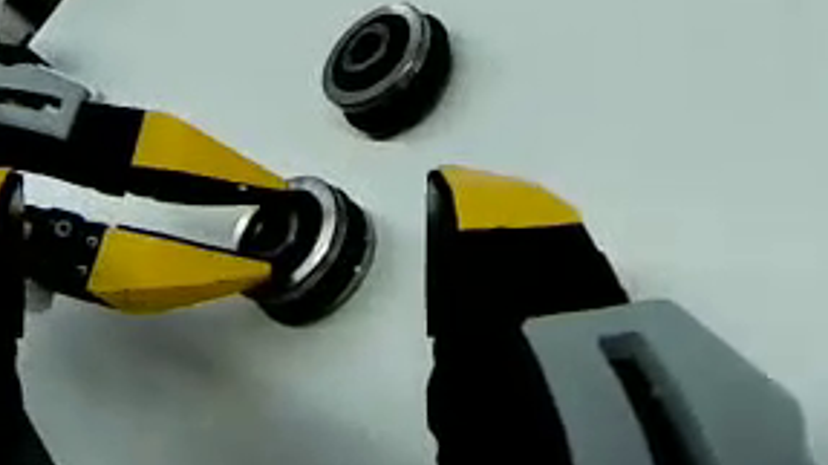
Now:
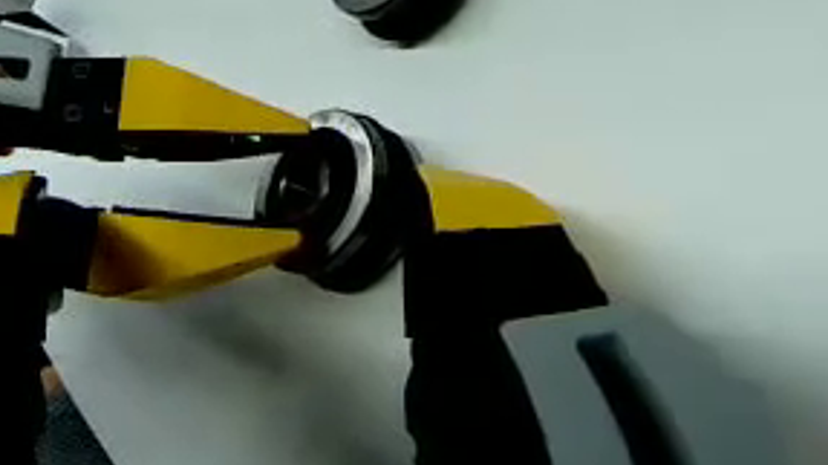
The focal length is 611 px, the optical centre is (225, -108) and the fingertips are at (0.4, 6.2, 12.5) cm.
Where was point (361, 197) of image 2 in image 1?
[321, 247]
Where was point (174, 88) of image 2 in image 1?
[181, 139]
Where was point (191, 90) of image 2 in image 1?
[195, 143]
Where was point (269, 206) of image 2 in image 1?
[243, 244]
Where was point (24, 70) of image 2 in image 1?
[55, 106]
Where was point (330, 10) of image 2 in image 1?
[319, 98]
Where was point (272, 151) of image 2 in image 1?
[251, 203]
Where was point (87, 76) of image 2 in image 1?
[106, 118]
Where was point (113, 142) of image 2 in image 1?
[121, 179]
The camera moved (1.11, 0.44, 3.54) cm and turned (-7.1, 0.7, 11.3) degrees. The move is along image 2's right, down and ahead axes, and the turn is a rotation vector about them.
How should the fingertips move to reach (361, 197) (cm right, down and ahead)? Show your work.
Same point in image 1: (321, 247)
Lens distortion: too large to triangulate
Depth ≈ 11.5 cm
Right of the camera ≈ 2.9 cm
Down from the camera ≈ 6.4 cm
From the fingertips = (right, down, depth) − fingertips = (2.9, 6.4, 11.5) − (0.4, 6.2, 12.5) = (2.5, 0.2, -1.0) cm
Would closing now pinch that exact spot? maybe
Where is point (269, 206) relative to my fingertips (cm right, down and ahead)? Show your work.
Same point in image 1: (243, 244)
Lens distortion: too large to triangulate
Depth ≈ 13.4 cm
Right of the camera ≈ 1.1 cm
Down from the camera ≈ 7.6 cm
From the fingertips = (right, down, depth) − fingertips = (1.1, 7.6, 13.4) − (0.4, 6.2, 12.5) = (0.7, 1.4, 0.9) cm
Would closing now pinch that exact spot? maybe
